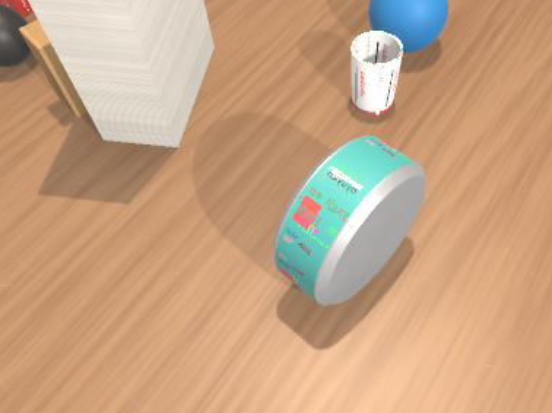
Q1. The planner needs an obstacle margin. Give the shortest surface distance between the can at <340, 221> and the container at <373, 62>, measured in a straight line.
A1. 0.07 metres

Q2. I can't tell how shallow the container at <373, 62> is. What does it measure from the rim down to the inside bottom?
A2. 0.04 metres

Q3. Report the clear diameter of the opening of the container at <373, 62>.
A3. 0.03 metres

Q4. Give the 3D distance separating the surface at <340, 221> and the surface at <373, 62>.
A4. 0.18 metres

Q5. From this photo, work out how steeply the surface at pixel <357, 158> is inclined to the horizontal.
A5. 8°

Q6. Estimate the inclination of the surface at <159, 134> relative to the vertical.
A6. 0°

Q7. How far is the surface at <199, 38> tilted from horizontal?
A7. 90°

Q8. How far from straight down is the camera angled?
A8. 36°

